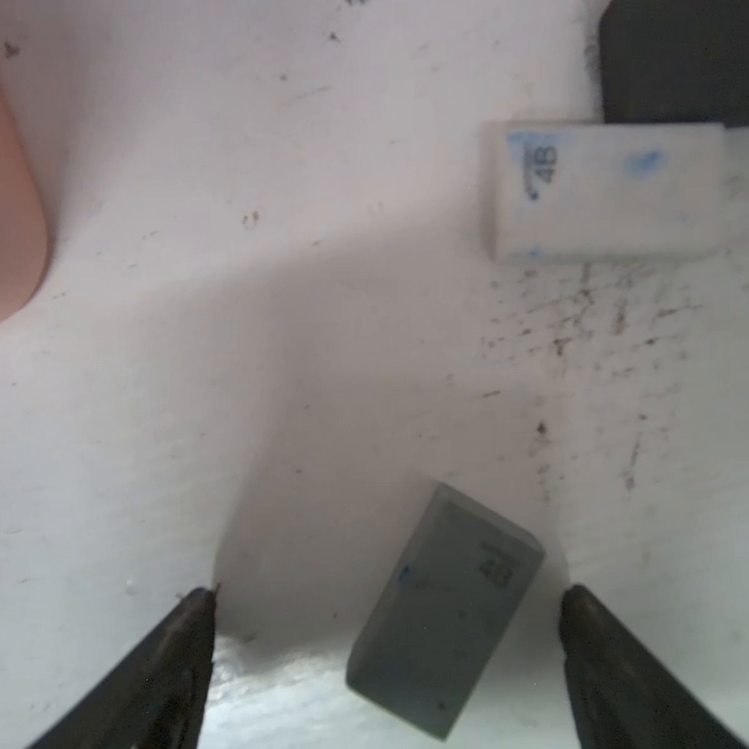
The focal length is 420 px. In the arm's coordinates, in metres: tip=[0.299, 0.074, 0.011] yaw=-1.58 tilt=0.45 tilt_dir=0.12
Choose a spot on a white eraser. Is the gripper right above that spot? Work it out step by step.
White eraser: at (600, 191)
Where the gripper would land: (389, 611)
Error right in the picture ~ 0.042 m
Error up in the picture ~ 0.085 m
Picture right, in the arm's axes = (cos(yaw), sin(yaw)) = (cos(-1.58), sin(-1.58)) = (-0.009, -1.000)
Picture up, in the arm's axes = (-sin(yaw), cos(yaw)) = (1.000, -0.009)
Move = error right * picture right + error up * picture up = 0.042 * (-0.009, -1.000) + 0.085 * (1.000, -0.009) = (0.085, -0.043) m
Target = tip + move = (0.299, 0.074) + (0.085, -0.043) = (0.384, 0.031) m
Distance to move = sqrt(0.085**2 + (-0.043)**2) = 0.095 m
Lined up (within 0.02 m)? 0.095 >= 0.02, so no
